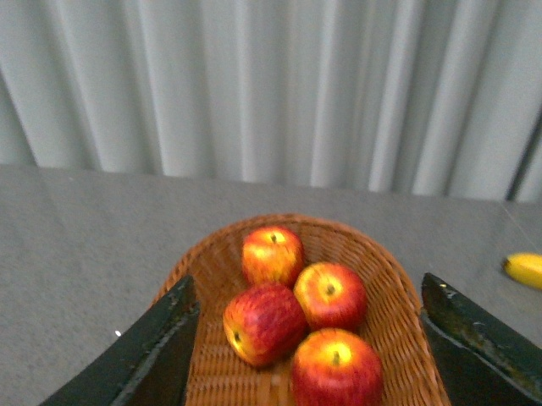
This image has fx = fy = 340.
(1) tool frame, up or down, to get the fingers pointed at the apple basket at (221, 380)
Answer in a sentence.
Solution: The gripper should go down.
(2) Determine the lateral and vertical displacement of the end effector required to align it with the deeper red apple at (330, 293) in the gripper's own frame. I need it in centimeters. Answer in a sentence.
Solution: Move 4.6 cm right and 15.0 cm down.
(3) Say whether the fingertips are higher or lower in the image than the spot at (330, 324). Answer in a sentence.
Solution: In the image, the fingertips appear higher than the spot at (330, 324).
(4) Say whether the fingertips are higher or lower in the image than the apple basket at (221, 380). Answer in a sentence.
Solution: In the image, the fingertips appear higher than the apple basket at (221, 380).
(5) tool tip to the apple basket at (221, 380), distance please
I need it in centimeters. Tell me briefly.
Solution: Roughly 24.1 cm.
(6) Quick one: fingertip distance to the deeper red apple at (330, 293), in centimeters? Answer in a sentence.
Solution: Distance is 21.6 cm.
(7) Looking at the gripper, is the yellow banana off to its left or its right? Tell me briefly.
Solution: Right!
